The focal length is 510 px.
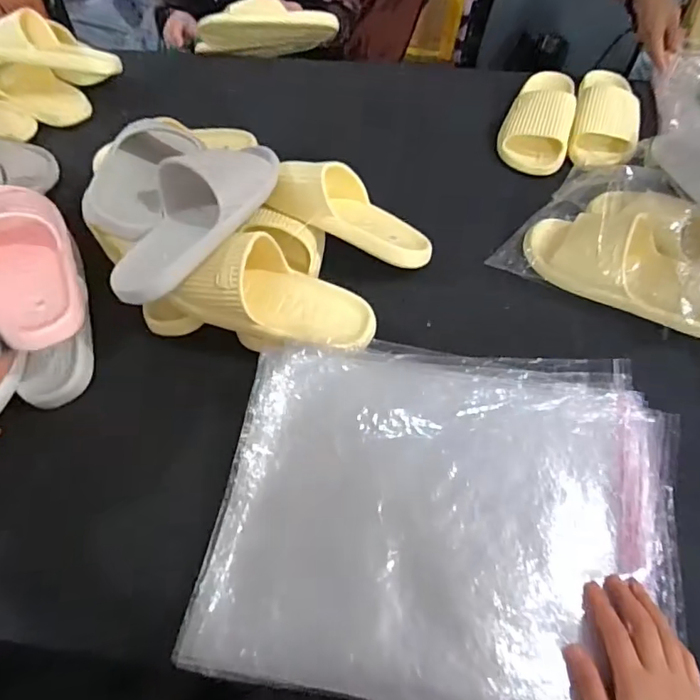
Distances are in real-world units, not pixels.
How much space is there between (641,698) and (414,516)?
221 millimetres

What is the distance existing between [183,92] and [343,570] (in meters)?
0.88

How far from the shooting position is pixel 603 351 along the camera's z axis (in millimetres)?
587

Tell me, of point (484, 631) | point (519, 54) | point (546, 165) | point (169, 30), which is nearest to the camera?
point (484, 631)

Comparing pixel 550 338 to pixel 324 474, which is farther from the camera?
pixel 550 338

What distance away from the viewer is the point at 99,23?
2369mm

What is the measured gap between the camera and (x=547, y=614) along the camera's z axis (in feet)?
1.36

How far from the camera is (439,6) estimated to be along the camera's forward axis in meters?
2.00

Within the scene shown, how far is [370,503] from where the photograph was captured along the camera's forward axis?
474 mm

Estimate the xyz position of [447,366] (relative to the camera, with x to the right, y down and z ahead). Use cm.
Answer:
(10.4, 1.9, 53.7)

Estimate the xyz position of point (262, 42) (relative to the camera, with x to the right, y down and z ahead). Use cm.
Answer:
(-16.1, -58.0, 101.7)

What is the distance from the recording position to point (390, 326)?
0.64 meters

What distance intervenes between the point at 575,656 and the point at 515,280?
1.354ft

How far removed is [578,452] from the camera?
48.4 cm

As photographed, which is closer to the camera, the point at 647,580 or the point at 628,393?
the point at 647,580

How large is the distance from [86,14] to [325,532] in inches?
106.49

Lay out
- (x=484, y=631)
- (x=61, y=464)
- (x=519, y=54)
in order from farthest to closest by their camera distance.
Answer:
(x=519, y=54)
(x=61, y=464)
(x=484, y=631)

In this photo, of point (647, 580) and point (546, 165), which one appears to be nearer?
point (647, 580)

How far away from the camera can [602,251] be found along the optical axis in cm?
59.7

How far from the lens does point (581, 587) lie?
429mm

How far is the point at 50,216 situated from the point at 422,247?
1.440 feet

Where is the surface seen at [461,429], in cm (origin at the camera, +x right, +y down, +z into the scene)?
(11.1, 7.9, 49.5)

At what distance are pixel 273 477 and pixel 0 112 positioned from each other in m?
0.82
